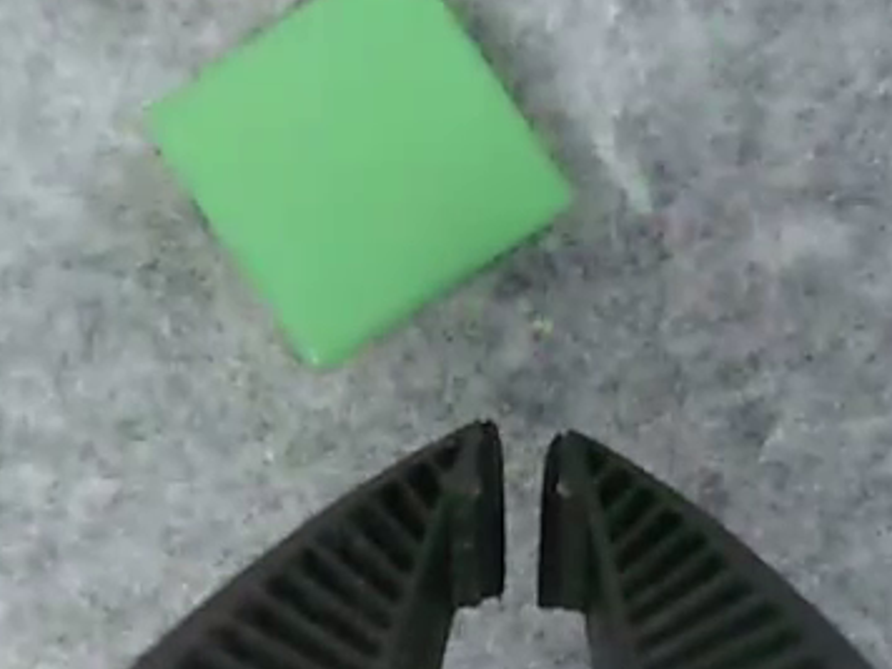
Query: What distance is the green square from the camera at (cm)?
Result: 12.7 centimeters.
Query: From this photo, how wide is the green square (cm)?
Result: 3.6 centimeters.
